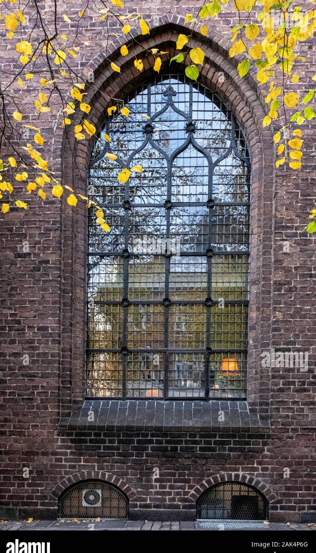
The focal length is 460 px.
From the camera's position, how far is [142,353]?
6.47 meters

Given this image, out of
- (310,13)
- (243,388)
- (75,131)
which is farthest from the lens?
(243,388)

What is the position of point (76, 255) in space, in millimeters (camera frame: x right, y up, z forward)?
(-1142, 296, 6434)

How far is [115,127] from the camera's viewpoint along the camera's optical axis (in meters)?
6.68

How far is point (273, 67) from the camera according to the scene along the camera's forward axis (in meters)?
6.04

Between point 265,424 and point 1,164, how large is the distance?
448 centimetres

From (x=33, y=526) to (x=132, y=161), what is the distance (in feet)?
16.4

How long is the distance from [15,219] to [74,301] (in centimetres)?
137

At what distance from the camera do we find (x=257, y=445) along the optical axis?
598 centimetres

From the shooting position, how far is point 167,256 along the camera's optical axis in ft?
21.4

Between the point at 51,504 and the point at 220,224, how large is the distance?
172 inches

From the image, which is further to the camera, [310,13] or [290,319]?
[290,319]

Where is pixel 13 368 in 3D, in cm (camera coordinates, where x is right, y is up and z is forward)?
(-194, -123, 618)

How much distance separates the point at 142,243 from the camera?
21.5 ft

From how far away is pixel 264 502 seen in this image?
6012 millimetres

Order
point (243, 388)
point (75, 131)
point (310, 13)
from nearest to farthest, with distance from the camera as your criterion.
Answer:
1. point (310, 13)
2. point (75, 131)
3. point (243, 388)

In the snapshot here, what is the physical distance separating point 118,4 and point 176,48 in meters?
2.56

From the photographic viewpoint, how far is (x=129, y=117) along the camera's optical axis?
6.68m

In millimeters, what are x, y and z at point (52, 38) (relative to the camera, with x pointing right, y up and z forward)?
(-934, 2097, 4015)

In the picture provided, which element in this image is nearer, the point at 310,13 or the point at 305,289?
the point at 310,13

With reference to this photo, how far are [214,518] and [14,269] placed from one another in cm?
421

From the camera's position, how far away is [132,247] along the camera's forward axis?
6562 millimetres
